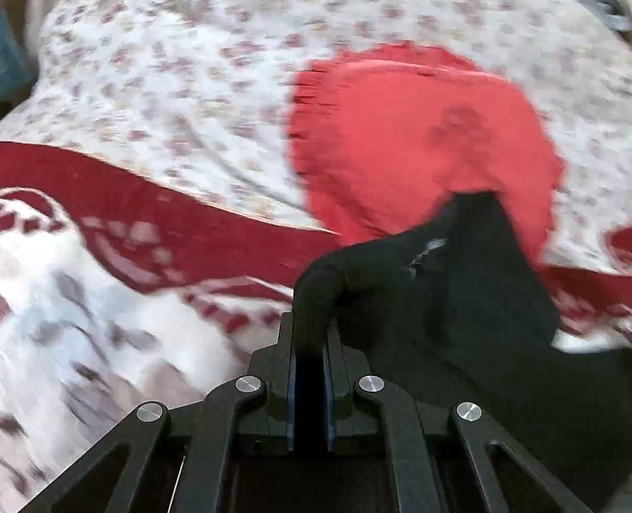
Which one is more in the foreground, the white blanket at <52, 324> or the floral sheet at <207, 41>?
white blanket
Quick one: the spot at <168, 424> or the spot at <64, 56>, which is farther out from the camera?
spot at <64, 56>
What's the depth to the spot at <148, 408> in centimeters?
6.1
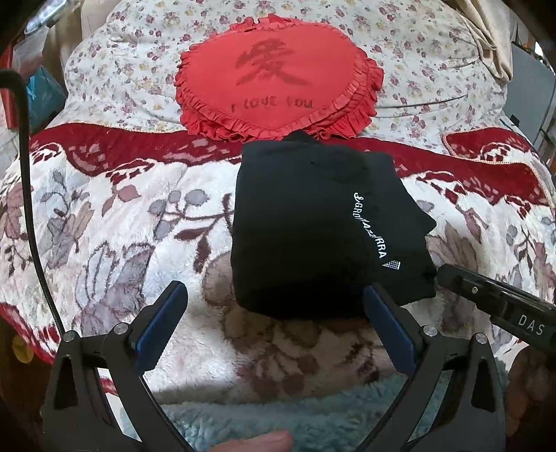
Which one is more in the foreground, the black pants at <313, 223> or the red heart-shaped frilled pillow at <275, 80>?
black pants
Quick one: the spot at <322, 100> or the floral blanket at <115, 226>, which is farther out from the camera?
spot at <322, 100>
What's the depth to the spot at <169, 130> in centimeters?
38.7
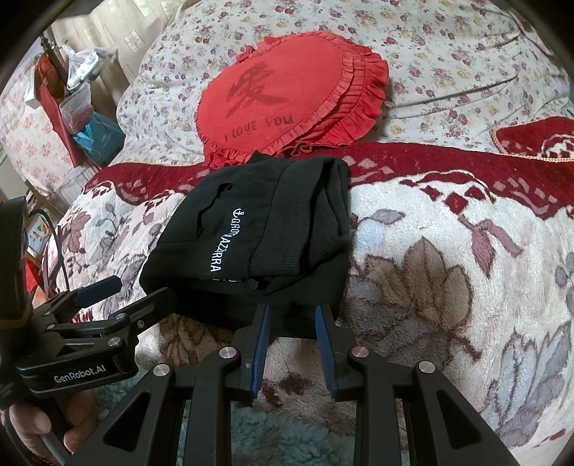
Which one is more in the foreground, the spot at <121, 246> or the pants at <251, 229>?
pants at <251, 229>
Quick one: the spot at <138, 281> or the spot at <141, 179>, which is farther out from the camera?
spot at <141, 179>
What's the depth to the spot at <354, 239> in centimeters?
18.7
